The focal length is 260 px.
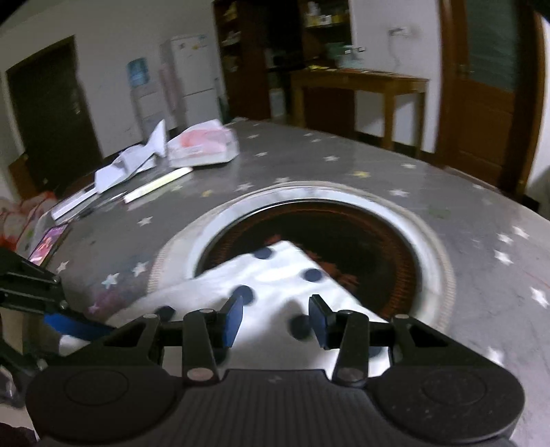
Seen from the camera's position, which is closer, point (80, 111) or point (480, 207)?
point (480, 207)

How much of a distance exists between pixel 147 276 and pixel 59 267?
185mm

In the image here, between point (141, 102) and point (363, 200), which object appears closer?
point (363, 200)

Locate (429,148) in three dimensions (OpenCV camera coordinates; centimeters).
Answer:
(131.4, -76.3, 179.2)

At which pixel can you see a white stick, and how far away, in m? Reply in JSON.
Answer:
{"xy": [158, 184], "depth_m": 0.422}

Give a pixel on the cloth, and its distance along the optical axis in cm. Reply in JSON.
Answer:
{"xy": [275, 279], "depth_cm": 20.2}

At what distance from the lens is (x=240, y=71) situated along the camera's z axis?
3253 mm

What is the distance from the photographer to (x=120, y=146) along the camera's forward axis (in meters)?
2.989

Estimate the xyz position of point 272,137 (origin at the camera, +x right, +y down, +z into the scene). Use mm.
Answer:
(-7, -236, 570)

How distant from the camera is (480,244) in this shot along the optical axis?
231 millimetres

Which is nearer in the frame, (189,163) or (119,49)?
(189,163)

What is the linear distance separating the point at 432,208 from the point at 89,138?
386.0 centimetres

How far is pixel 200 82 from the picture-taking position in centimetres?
289.6

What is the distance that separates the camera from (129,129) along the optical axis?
2.960 m

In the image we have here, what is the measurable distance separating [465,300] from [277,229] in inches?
8.61

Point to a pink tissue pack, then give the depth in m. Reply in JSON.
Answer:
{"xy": [203, 144], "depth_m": 0.426}

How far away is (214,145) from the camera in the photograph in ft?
1.393

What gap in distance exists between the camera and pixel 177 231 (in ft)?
1.025

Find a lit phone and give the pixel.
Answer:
(48, 242)

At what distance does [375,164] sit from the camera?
16.05 inches
